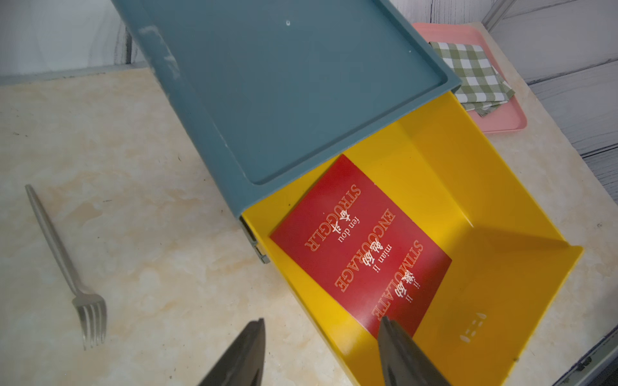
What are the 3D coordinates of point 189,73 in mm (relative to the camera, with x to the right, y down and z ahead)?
(-74, -72, 126)

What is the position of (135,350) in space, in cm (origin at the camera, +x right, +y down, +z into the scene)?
(-21.6, 16.3, 25.7)

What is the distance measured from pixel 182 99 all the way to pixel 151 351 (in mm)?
289

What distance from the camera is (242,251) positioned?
1.023 feet

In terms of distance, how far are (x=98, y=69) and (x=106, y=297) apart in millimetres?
355

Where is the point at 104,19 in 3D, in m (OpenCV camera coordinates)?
(-0.320, -0.263, 0.327)

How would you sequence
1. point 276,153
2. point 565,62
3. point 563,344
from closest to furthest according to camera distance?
point 276,153 < point 563,344 < point 565,62

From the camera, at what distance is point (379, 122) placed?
139mm

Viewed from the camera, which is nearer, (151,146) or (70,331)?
(70,331)

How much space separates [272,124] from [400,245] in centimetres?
13.7

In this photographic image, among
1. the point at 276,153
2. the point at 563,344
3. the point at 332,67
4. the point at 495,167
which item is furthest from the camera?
the point at 563,344

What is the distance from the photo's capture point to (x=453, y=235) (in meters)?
0.20

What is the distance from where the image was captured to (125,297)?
27.0 cm

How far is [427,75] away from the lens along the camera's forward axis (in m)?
0.17

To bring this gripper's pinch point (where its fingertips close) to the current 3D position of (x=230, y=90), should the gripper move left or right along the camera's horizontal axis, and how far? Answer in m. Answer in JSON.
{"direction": "left", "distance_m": 0.051}

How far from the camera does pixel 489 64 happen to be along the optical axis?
1.705ft

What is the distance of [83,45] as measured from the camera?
1.124ft

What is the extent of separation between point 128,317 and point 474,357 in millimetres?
362

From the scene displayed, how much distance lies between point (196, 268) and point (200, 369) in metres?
0.11

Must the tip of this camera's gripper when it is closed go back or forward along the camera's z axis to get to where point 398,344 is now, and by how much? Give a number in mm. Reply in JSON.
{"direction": "back", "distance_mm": 20}

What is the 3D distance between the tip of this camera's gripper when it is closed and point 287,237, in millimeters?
79

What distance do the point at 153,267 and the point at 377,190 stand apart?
300mm

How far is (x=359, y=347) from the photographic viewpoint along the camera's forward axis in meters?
0.16

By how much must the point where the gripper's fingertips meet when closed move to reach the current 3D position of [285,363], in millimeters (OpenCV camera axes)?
(-40, 141, 183)

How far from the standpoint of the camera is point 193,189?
326 mm

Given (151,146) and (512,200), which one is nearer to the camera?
(512,200)

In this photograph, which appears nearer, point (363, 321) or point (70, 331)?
point (363, 321)
